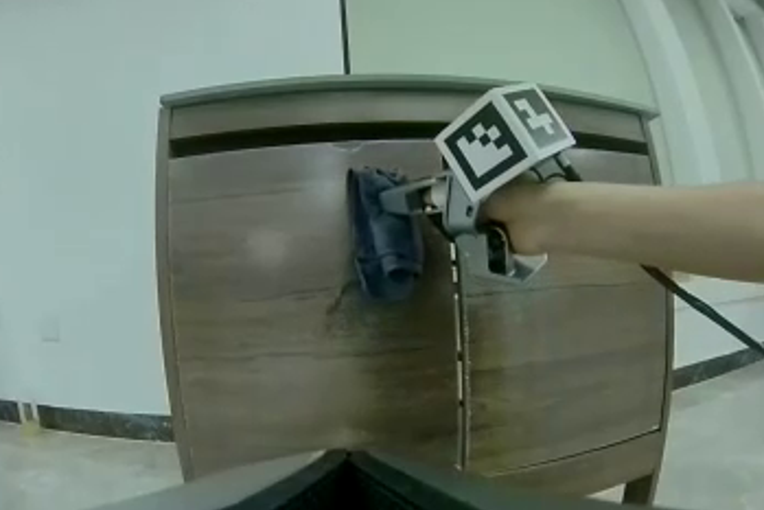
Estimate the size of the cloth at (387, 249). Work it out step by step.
Real size ≈ 15.0 cm
Edge pixels: (382, 169), (391, 298)
Size in pixels = √((391 − 382)² + (298 − 169)²) = 129 px
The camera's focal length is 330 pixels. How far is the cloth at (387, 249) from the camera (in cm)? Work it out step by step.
Distance = focal length × real size / size in pixels = 330 × 15.0 / 129 = 38.4 cm
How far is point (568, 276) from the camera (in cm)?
39.3
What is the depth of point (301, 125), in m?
0.392
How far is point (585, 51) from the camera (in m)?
1.034
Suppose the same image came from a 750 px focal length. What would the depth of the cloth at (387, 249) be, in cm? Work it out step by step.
Distance = focal length × real size / size in pixels = 750 × 15.0 / 129 = 87.2 cm
